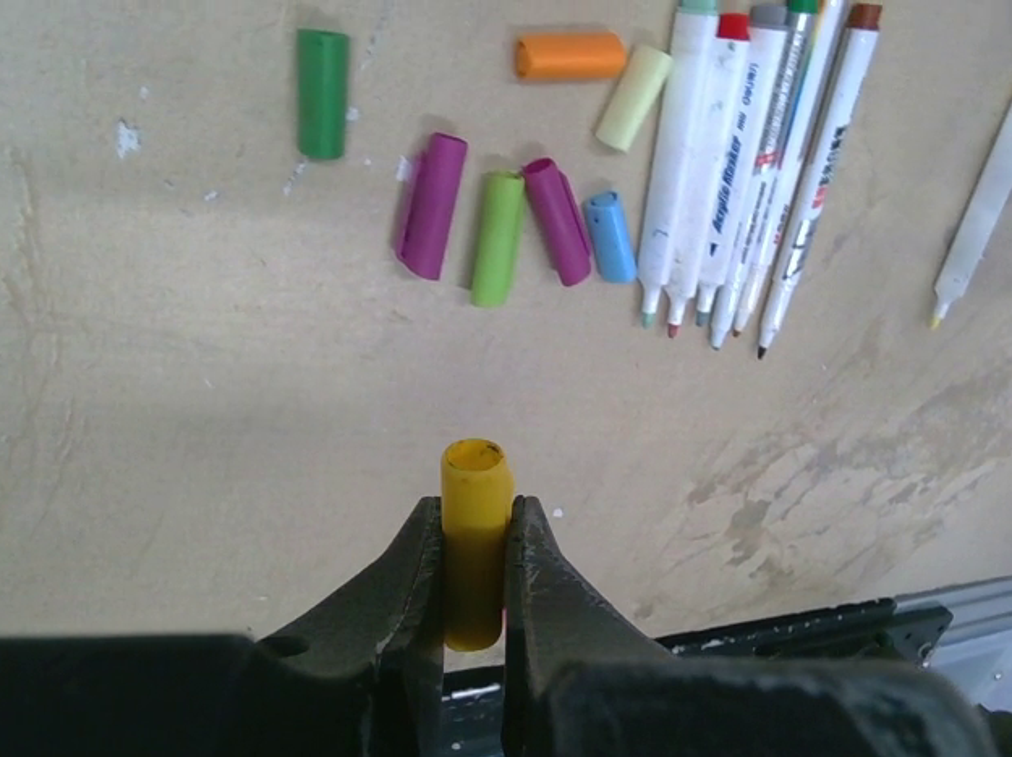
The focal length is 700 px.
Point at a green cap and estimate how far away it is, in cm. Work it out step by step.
Position in the image: (501, 211)
Edge pixels: (490, 306), (507, 171)
Apparent size = √((507 − 490)² + (306 − 171)²) = 136 px
Actual size ≈ 4.2 cm
Depth = focal length × actual size ÷ apparent size = 700 × 4.2 ÷ 136 = 21.6 cm
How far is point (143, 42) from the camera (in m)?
0.16
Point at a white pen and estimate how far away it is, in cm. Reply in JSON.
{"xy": [667, 170], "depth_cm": 22.9}
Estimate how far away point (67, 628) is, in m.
0.24
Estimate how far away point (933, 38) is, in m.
0.25
